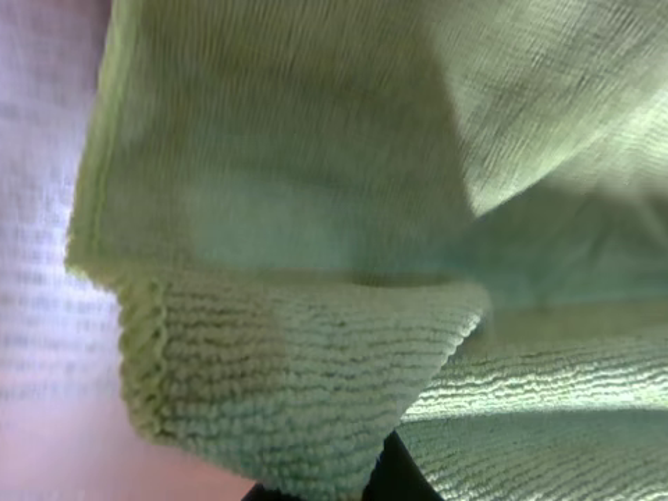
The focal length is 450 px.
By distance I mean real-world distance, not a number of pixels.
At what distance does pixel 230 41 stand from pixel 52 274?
71 mm

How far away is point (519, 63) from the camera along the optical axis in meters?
0.119

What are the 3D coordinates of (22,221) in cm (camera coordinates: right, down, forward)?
(-6.9, -0.6, 9.9)

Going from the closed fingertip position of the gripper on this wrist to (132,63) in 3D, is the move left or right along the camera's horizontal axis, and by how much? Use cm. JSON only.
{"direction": "left", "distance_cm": 3.8}

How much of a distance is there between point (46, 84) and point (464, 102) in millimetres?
96

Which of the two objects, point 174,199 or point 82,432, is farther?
point 82,432

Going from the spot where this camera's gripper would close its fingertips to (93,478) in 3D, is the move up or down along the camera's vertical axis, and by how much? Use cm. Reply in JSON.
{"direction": "down", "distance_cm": 5.4}

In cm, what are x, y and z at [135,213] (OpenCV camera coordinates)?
(-4.5, -0.8, 10.2)

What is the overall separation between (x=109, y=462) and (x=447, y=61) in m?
0.179

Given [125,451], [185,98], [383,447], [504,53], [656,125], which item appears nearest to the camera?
[383,447]

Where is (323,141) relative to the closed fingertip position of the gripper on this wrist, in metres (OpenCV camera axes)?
(-0.002, -0.061, 0.017)

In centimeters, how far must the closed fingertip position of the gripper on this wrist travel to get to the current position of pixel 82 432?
10.6

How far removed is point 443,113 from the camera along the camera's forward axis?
0.396 ft

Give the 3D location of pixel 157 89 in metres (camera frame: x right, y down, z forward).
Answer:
(-0.036, -0.033, 0.092)

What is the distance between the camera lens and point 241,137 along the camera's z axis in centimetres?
10.4

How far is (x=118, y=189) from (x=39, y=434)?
10.1cm

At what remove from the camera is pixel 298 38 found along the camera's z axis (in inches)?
3.78

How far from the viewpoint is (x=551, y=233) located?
154 millimetres

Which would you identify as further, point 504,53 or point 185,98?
point 504,53

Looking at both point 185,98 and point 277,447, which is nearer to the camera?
point 277,447

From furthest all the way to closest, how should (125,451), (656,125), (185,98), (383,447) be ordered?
(125,451) → (656,125) → (185,98) → (383,447)

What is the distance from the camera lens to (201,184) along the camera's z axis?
0.344ft

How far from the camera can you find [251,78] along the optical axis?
0.098 metres

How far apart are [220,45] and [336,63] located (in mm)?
26

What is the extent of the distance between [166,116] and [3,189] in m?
0.037

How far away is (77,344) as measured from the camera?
0.127 metres

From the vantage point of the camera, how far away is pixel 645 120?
0.468 feet
